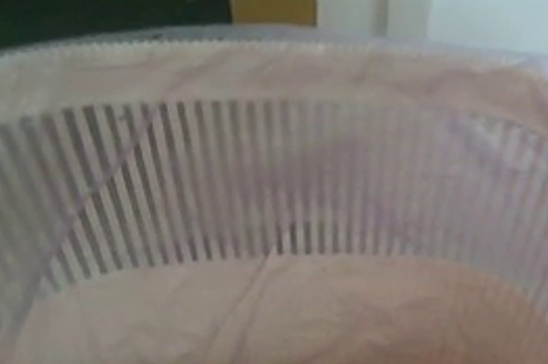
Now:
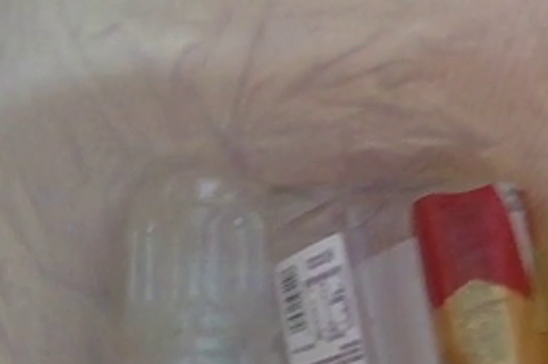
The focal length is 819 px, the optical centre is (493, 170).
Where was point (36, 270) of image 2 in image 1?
out of view
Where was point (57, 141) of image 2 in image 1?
out of view
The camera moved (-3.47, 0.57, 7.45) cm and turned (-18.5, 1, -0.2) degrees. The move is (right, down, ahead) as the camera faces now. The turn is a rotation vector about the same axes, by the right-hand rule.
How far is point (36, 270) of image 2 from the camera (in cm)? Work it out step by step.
Same point in image 1: out of view, so can't triangulate
Estimated depth ≈ 27.5 cm
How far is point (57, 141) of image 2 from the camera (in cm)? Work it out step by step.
Same point in image 1: out of view, so can't triangulate
Estimated depth ≈ 27.9 cm
